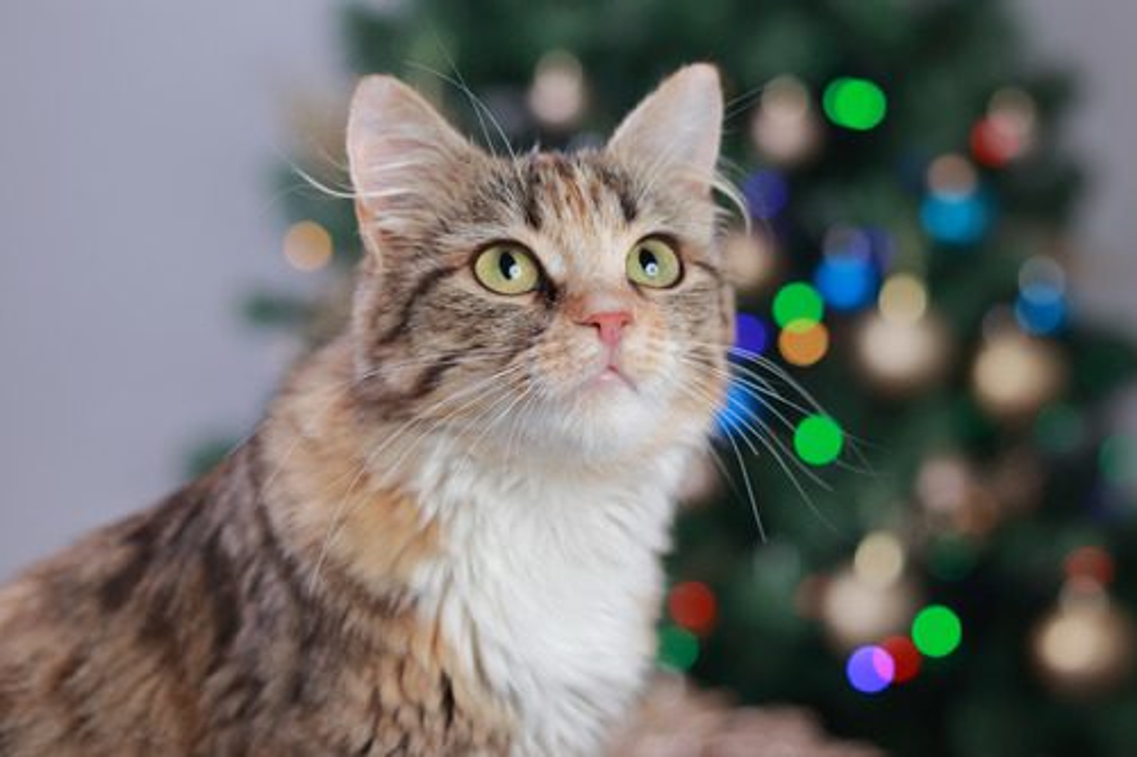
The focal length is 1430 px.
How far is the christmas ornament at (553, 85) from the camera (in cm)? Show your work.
Edges: (557, 50), (557, 130)
True size: about 12.0 cm
Apparent size = 130 - 50 = 80 px
Distance = focal length * true size / apparent size = 1430 * 12.0 / 80 = 214.5 cm
